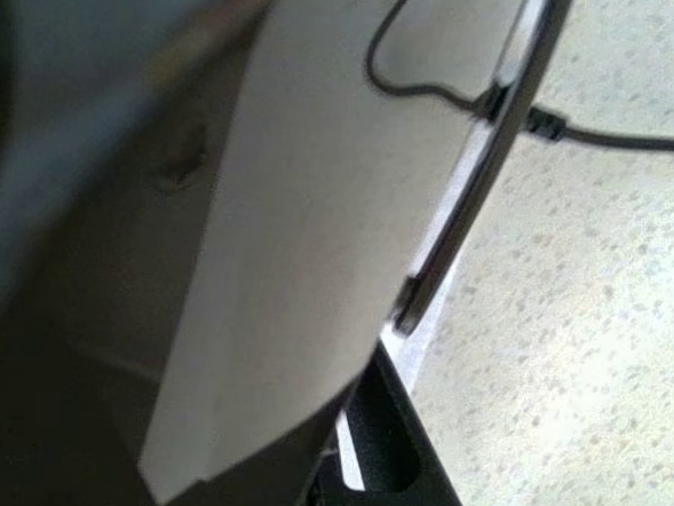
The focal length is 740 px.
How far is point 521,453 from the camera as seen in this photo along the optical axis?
387mm

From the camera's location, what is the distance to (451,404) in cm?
38.6

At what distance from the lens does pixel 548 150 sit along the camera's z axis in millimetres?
372

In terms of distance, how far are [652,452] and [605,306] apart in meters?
0.076

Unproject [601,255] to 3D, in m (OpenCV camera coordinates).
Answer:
(0.122, 0.002, 0.375)

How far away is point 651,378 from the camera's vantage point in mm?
378

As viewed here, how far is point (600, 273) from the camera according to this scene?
0.375 m

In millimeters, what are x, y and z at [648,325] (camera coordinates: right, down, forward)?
(144, 35, 375)

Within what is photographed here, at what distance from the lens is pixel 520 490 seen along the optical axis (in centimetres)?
38.8

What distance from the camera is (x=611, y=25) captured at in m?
0.363

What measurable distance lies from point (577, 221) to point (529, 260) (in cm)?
2.8

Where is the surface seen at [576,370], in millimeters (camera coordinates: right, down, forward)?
(114, 58, 381)

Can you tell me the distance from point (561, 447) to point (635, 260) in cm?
9.8

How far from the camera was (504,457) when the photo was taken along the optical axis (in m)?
0.387

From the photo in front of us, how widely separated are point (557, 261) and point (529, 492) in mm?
118

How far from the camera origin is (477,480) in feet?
1.276
